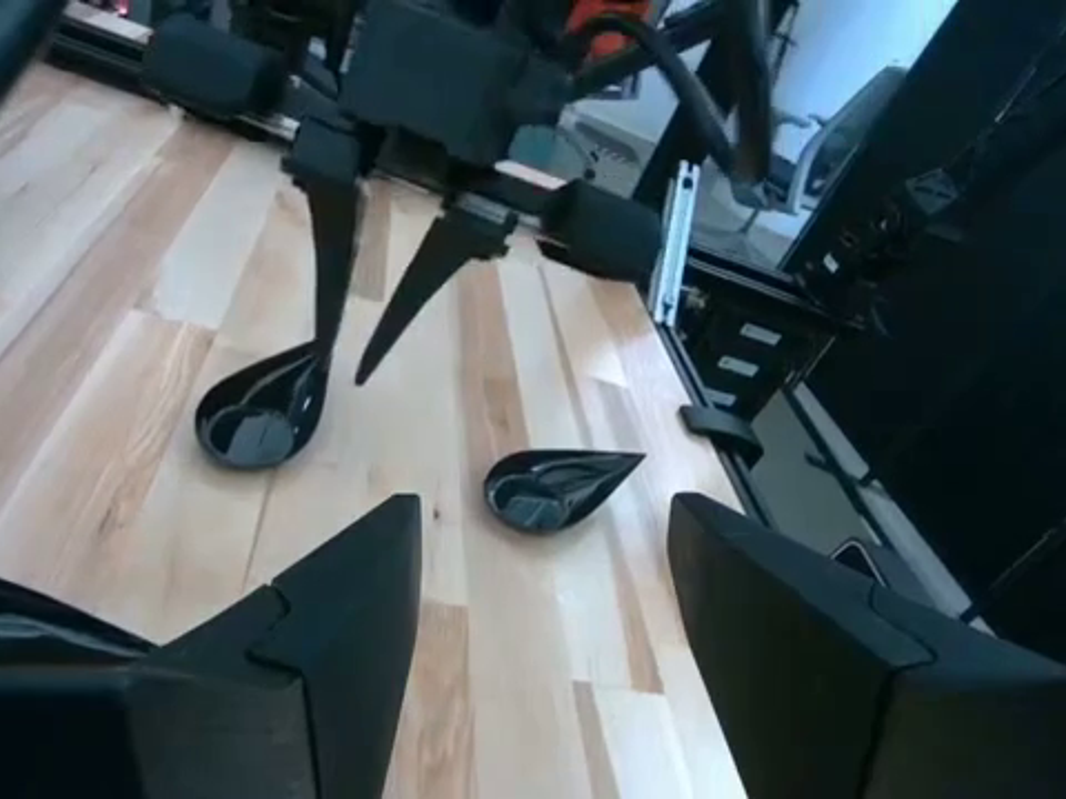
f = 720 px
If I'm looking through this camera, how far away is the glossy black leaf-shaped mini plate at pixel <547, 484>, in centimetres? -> 35.9 cm
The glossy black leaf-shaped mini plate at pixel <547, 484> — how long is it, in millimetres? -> 65 mm
